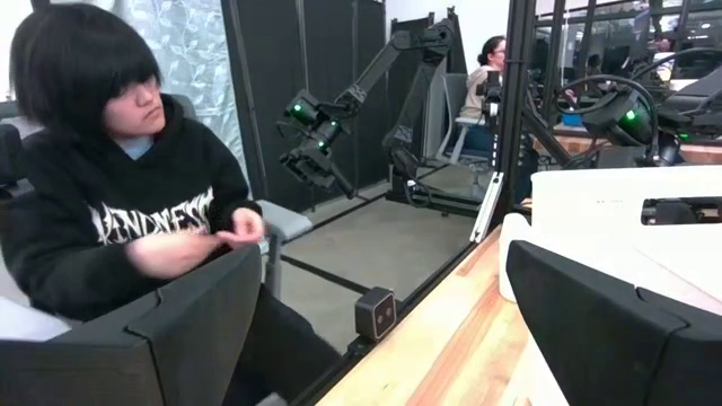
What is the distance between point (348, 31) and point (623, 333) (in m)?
3.042

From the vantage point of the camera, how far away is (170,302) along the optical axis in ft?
0.230

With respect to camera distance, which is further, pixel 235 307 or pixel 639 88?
pixel 639 88

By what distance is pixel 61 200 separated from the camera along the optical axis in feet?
1.906

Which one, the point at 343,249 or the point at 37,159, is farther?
the point at 343,249

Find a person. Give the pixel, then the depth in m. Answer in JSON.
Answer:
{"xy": [113, 192], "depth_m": 0.628}

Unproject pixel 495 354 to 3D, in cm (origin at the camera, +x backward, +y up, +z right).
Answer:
(-41.0, -17.0, 15.4)

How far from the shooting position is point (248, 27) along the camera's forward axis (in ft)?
7.385

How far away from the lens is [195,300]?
0.236 ft

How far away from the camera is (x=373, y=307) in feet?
1.372

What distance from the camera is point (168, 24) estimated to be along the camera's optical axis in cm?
188.7

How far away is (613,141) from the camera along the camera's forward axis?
0.499 m

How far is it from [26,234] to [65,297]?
12.1 centimetres

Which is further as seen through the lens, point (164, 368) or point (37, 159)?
point (37, 159)

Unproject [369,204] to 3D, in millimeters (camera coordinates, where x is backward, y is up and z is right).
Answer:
(-3154, -17, 98)

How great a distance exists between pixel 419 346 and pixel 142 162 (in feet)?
1.843

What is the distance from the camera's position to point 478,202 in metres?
0.816

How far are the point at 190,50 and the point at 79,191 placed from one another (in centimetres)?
167.1
